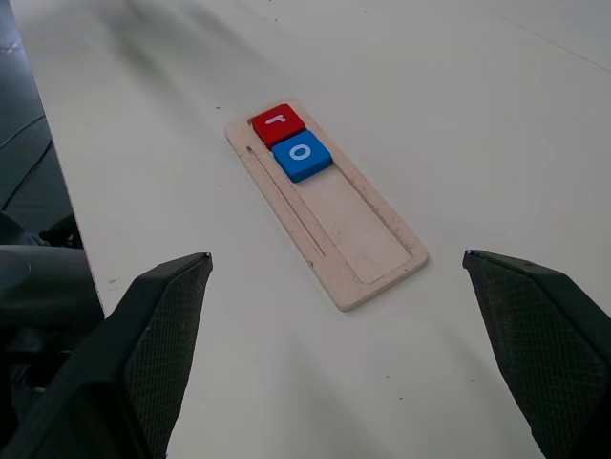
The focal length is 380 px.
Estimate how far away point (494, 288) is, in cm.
8.9
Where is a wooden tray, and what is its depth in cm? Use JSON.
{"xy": [359, 248], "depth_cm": 21.6}
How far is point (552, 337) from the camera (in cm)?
6.8
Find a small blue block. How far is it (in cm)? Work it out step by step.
Pixel: (302, 157)
Edge pixels: (281, 166), (322, 145)
Apparent size = √((322 − 281)² + (166 − 145)²) = 46 px
Physical size ≈ 3.2 cm
Distance from the camera = focal length × physical size / apparent size = 380 × 3.2 / 46 = 26.4 cm
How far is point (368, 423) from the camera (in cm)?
16.5
